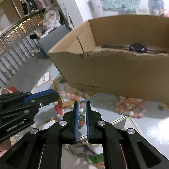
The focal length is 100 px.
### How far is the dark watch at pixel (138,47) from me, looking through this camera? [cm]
I'd say 25.1 centimetres.

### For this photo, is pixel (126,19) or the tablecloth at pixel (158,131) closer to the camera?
The tablecloth at pixel (158,131) is in front.

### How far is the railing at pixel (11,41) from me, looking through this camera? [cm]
About 166.7 centimetres from the camera.

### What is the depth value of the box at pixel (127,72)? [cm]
Looks like 13.4 centimetres.

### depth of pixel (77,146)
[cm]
Roughly 15.8 centimetres from the viewpoint.

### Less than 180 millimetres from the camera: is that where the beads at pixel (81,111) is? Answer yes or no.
Yes.

